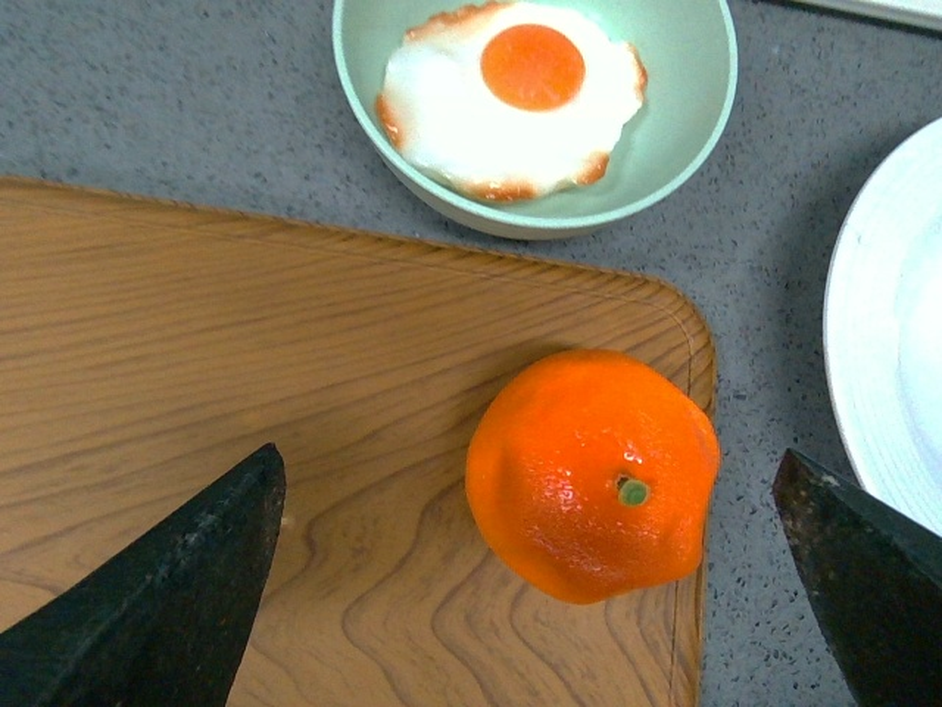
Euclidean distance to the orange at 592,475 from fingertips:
6 cm
